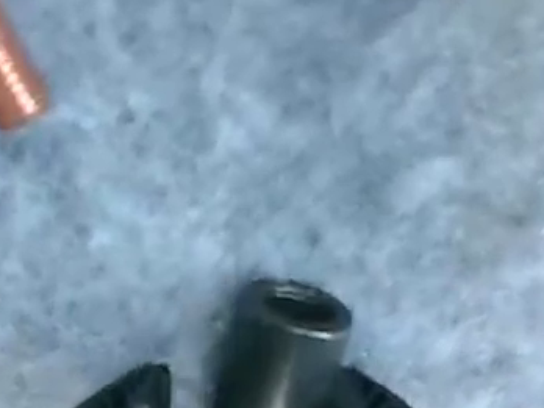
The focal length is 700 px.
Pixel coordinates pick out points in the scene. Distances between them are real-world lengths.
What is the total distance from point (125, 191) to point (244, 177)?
1.8cm

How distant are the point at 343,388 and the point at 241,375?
0.058 feet

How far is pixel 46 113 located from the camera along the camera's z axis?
9.9cm

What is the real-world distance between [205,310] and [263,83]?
0.120 feet

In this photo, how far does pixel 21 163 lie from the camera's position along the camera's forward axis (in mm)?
102

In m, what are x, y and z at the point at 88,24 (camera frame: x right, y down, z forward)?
(-0.025, -0.024, 0.097)

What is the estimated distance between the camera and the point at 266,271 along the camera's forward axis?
0.11 m

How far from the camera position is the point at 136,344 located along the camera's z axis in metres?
0.11

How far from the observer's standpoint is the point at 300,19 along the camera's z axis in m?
0.10

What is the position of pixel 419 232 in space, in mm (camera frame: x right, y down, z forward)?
(23, 4, 109)

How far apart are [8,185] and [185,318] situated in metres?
0.03

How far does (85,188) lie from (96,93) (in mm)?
14

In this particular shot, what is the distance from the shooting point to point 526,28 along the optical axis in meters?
0.10

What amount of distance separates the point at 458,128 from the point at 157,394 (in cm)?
6.1

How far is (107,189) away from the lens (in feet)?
0.34

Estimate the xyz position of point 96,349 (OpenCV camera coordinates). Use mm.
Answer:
(-28, 24, 112)

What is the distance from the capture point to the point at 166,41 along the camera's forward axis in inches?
3.86

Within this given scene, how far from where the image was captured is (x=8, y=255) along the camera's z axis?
0.11 meters
